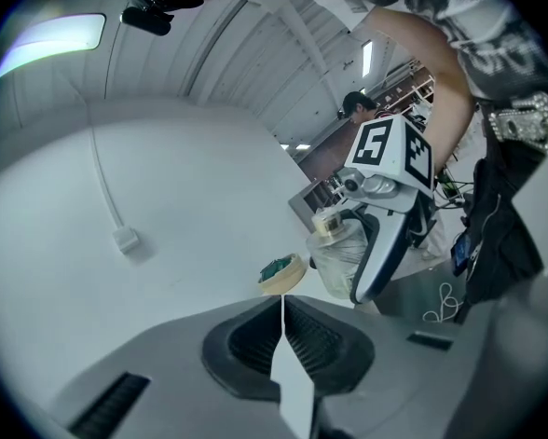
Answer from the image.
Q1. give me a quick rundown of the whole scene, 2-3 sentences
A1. Wide fisheye view from a gripper in a white-walled indoor space with a high ceiling and strip lights. A second gripper on the right is by a clear container, and a round beige item with something green inside sits just past the near gripper's tip. Someone's arm and dark clothing are close by on the right, and another person in a dark cap is further back.

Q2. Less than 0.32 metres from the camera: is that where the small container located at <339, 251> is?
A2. Yep

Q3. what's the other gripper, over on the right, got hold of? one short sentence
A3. It looks to be holding a clear, jar-like container.

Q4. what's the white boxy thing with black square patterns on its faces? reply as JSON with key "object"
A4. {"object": "fiducial marker cube"}

